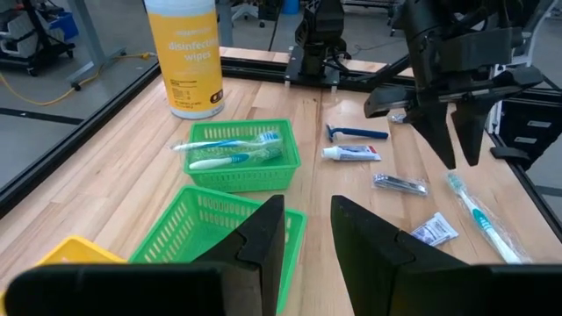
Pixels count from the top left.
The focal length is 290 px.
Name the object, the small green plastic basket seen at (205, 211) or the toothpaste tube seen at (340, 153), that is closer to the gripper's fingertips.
The small green plastic basket.

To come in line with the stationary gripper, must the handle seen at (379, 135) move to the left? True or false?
True.

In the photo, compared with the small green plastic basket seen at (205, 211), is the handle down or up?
Up.

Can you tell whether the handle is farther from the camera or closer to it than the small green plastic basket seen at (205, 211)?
Farther.

